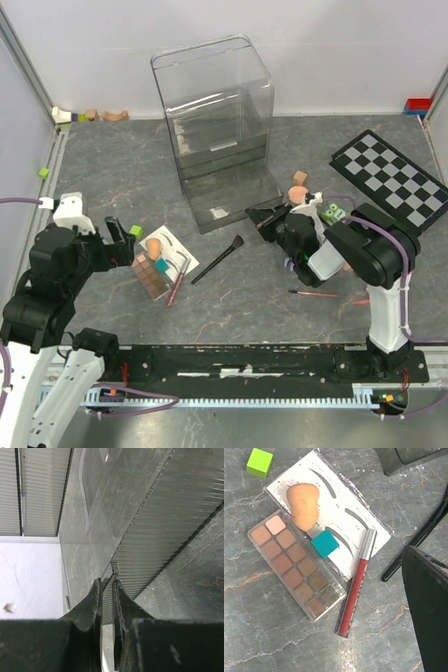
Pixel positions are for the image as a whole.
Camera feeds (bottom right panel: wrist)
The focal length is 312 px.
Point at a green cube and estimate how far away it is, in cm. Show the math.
Location: (259, 462)
Opposite edges: (255, 476), (264, 450)
Size in pixels = sqrt((264 - 255)^2 + (476 - 450)^2) = 28 px
Actual size ≈ 3.3 cm
Distance from the camera = focal length * actual size / size in pixels = 312 * 3.3 / 28 = 36.8 cm
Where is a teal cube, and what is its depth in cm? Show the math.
Location: (324, 543)
Opposite edges: (315, 551), (334, 536)
Size in pixels = sqrt((334 - 315)^2 + (551 - 536)^2) = 24 px
Actual size ≈ 2.7 cm
Distance from the camera = focal length * actual size / size in pixels = 312 * 2.7 / 24 = 35.1 cm
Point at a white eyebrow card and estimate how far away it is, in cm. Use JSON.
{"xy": [342, 496], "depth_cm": 40.1}
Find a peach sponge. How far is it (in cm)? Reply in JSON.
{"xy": [303, 503], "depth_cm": 35.3}
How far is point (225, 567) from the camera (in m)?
0.352
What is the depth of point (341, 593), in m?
0.369
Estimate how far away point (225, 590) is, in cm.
34.7
